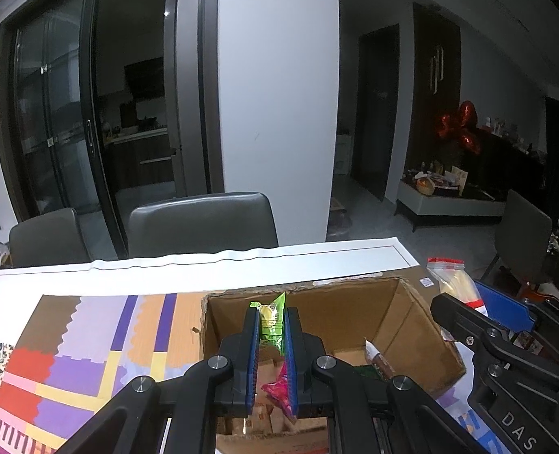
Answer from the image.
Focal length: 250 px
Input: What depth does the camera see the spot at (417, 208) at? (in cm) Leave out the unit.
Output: 204.8
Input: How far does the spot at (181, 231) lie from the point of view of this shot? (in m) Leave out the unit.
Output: 0.577
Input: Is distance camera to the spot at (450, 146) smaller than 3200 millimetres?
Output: Yes.
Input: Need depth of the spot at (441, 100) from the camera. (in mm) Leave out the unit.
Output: 1864
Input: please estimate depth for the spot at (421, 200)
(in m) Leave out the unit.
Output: 1.975
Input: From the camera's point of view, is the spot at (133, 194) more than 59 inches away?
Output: Yes.
